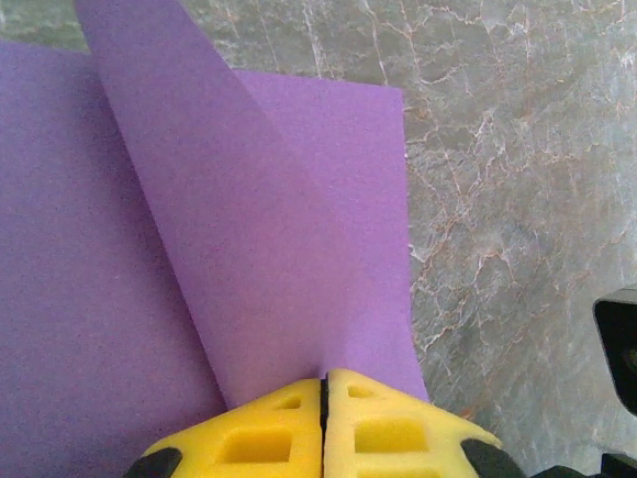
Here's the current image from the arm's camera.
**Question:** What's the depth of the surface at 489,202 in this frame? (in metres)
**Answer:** 0.144 m

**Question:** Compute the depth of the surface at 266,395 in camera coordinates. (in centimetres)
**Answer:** 8.1 cm

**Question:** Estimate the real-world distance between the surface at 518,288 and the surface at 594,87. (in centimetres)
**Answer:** 12.0 cm

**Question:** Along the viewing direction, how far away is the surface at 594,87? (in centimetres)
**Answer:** 20.6 cm

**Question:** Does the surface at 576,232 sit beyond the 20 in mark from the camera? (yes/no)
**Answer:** no

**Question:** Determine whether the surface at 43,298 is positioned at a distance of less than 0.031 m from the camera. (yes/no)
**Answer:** no

